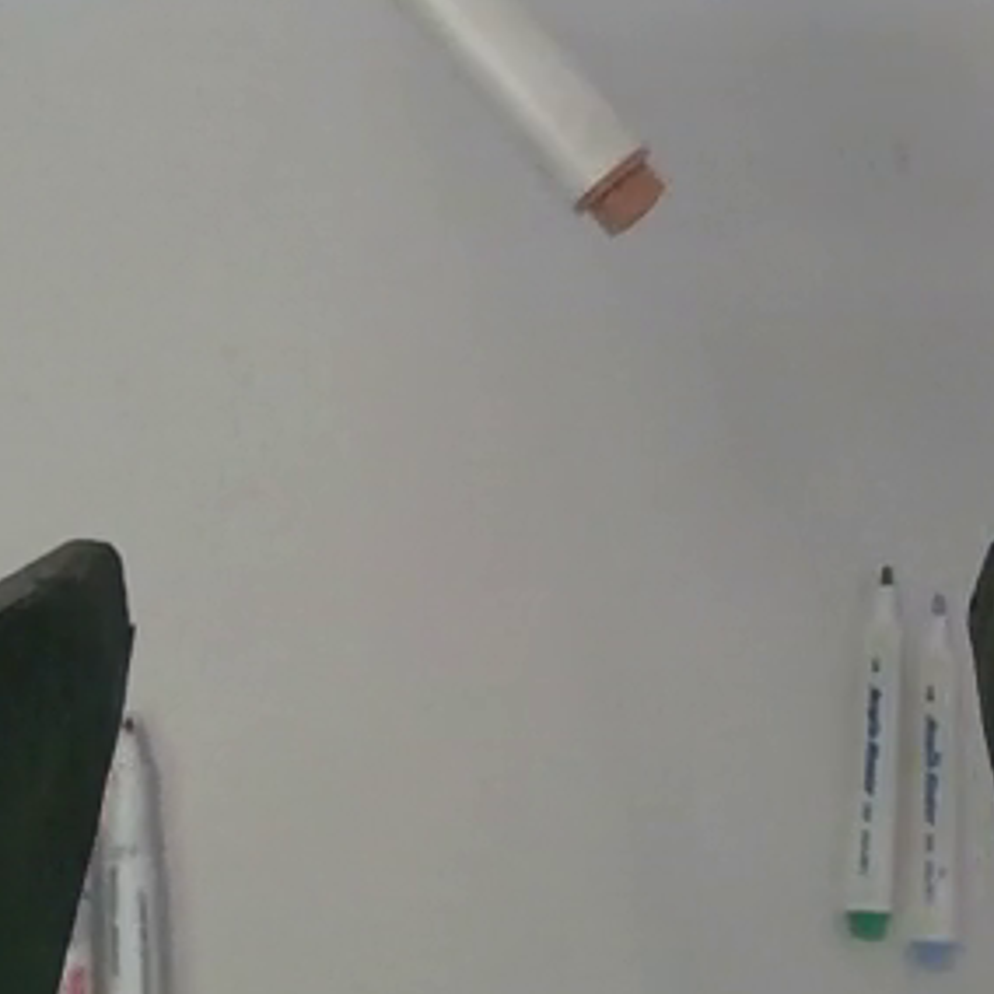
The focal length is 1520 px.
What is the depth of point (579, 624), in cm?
42.7
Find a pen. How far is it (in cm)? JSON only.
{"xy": [869, 831], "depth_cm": 44.0}
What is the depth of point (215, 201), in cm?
42.5
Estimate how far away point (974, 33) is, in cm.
58.9
